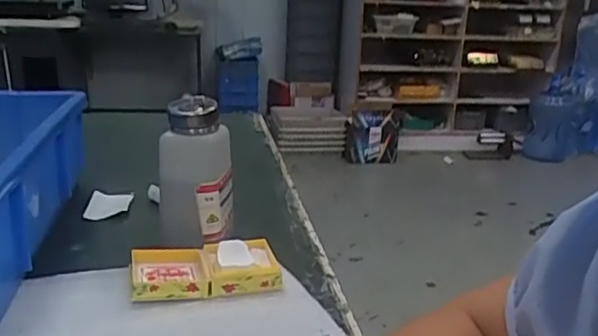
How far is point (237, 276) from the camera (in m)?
0.457
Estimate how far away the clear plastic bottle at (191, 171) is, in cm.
50.8
